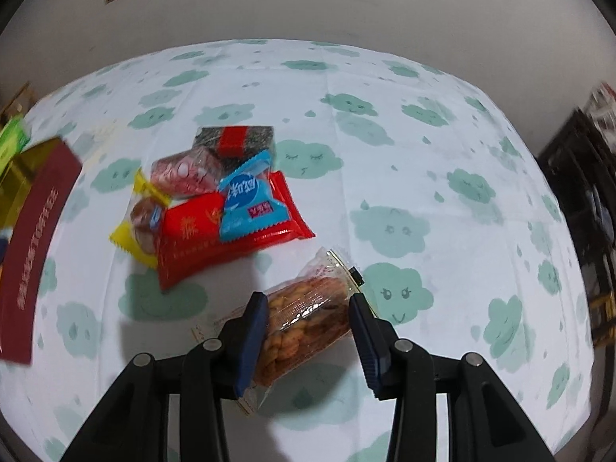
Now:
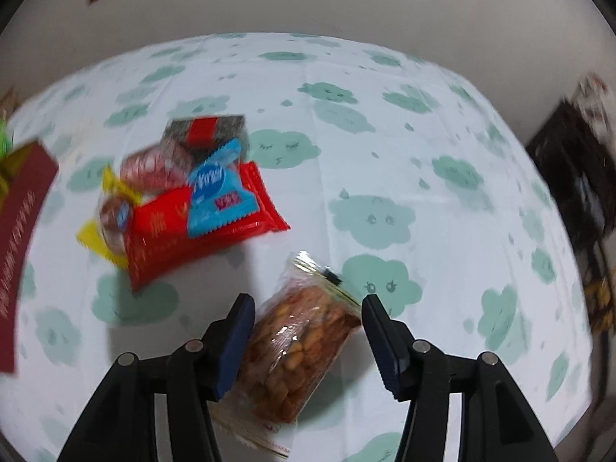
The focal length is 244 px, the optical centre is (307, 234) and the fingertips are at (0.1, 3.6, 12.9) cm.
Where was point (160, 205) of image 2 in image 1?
[191, 209]
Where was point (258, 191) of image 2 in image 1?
[286, 200]
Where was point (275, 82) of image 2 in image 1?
[298, 92]
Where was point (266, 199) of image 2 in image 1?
[292, 208]
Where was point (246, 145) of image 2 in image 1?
[273, 155]
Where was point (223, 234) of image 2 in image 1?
[253, 240]
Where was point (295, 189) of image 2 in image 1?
[320, 200]
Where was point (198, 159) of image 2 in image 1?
[228, 166]
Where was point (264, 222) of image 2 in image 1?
[292, 230]
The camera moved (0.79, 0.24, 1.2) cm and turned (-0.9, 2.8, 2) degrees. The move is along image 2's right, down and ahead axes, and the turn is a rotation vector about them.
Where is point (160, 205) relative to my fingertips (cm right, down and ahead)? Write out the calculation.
Same point in image 1: (191, 209)
Lens distortion: too large to triangulate
Estimated depth ≈ 13.9 cm
Right of the camera ≈ -9.6 cm
Down from the camera ≈ -1.9 cm
Offset = (right, down, depth) - fingertips = (-9.6, -1.9, 13.9) - (0.1, 3.6, 12.9) = (-9.7, -5.5, 1.0) cm
Between the fingers? no
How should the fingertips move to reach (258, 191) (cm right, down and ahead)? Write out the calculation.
Same point in image 1: (286, 200)
Lens distortion: small
Corrected for the turn = (286, 200) rotated by (0.9, -2.8, -2) degrees = (273, 197)
Disparity in x = 273 - 258 = 15 px
Pixels from centre = 273 - 307 = -34 px
Depth = (focal length · move right - pixels from centre · move ahead) / disparity = (244 · 0.79 - (-34) · 1.2) / 15 = (192.76 - (-40.8)) / 15 = 233.56 / 15 = 15.6 cm
Right of the camera = (x - centre x) · depth / focal length = (258 - 307) · 15.6 / 244 = -3.1 cm
Down from the camera = (y - centre y) · depth / focal length = (191 - 234) · 15.6 / 244 = -2.7 cm
Offset = (right, down, depth) - fingertips = (-3.1, -2.7, 15.6) - (0.1, 3.6, 12.9) = (-3.2, -6.3, 2.7) cm
Between the fingers? no
